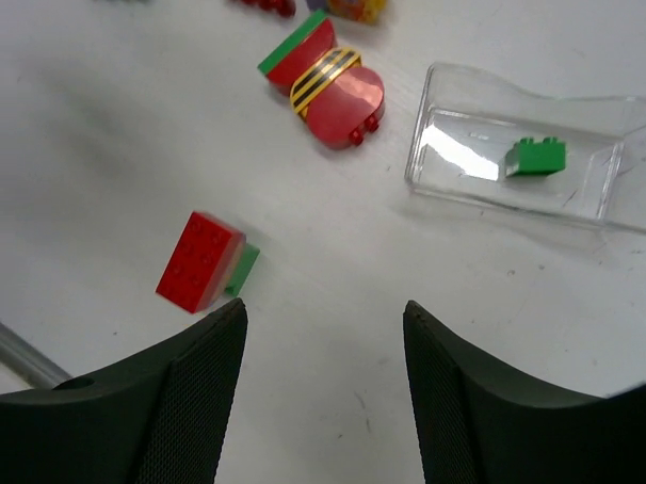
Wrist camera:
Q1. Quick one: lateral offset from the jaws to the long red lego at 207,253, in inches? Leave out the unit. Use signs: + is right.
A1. -3.3

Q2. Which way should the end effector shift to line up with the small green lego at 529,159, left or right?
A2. right

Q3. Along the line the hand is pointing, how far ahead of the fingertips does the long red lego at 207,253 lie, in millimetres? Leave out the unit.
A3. 98

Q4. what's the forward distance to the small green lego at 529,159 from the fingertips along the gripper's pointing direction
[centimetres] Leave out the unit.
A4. 15.9

